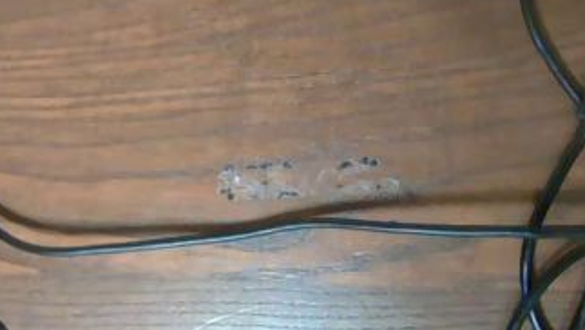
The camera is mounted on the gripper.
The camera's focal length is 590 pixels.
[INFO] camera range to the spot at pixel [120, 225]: 11.2 in
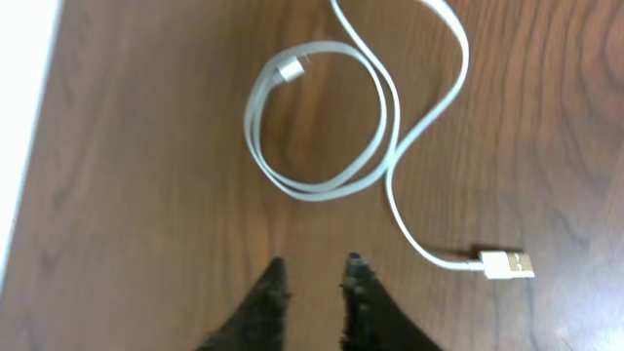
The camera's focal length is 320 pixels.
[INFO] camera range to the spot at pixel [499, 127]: 7.7 in
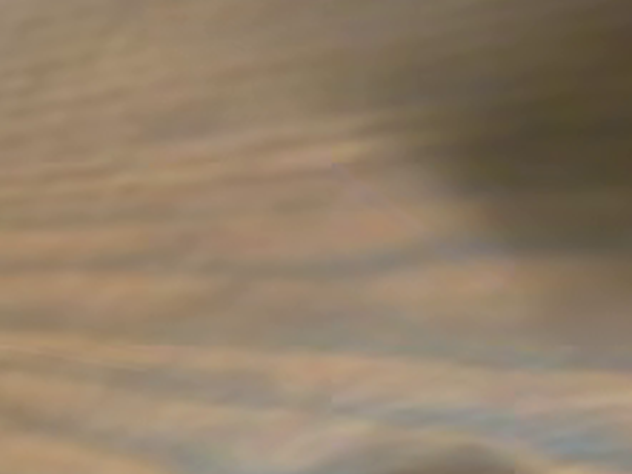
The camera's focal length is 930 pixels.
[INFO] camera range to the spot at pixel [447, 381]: 8.5 in
